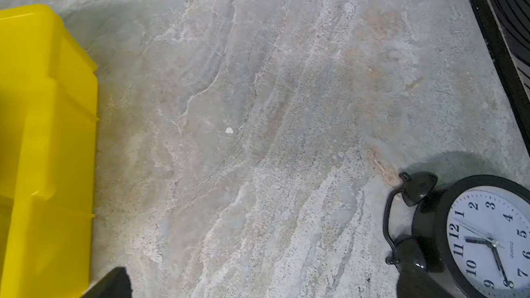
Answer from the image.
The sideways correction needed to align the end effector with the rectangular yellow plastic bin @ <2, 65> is 0.264 meters to the left.
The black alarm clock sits 0.235 meters from the gripper's fingertips.
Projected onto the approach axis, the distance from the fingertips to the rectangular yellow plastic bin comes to 0.220 meters.
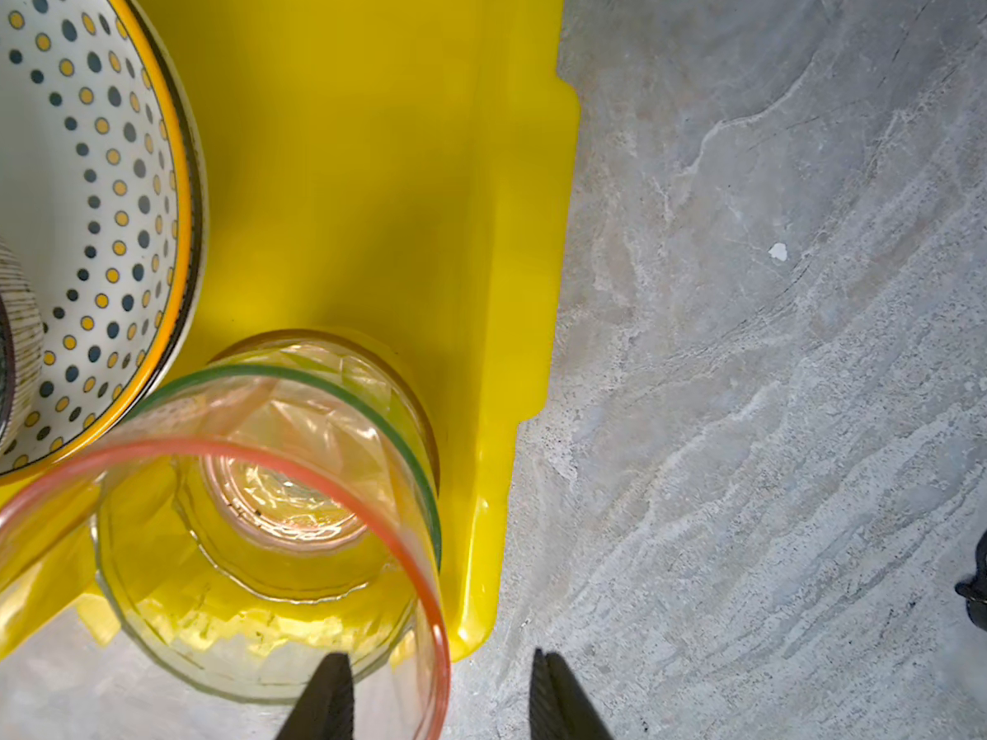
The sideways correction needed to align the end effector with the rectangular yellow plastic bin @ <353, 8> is 0.032 meters to the left.
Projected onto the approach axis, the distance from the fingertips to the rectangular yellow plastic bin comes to 0.204 meters.
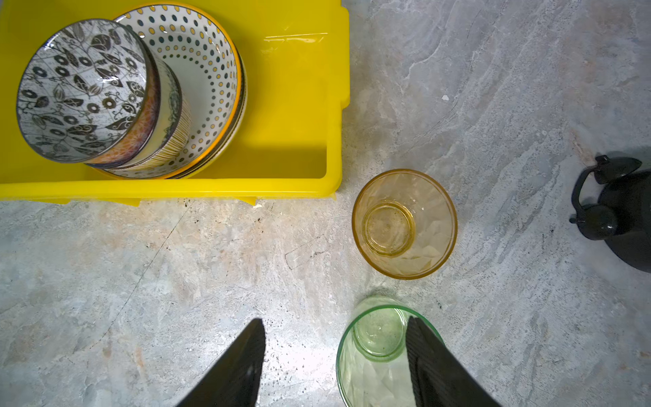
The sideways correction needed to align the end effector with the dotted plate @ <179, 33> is 0.190 meters to the left.
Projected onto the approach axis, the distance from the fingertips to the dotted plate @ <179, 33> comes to 0.283 meters.
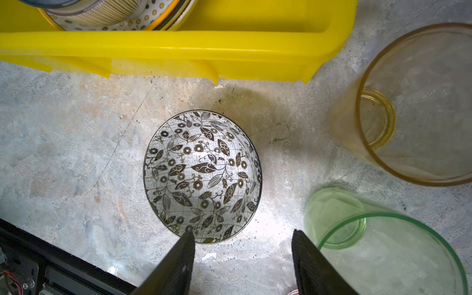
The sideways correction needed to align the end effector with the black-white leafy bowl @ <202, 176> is 0.047 meters to the left.
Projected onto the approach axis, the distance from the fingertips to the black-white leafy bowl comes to 0.105 meters.
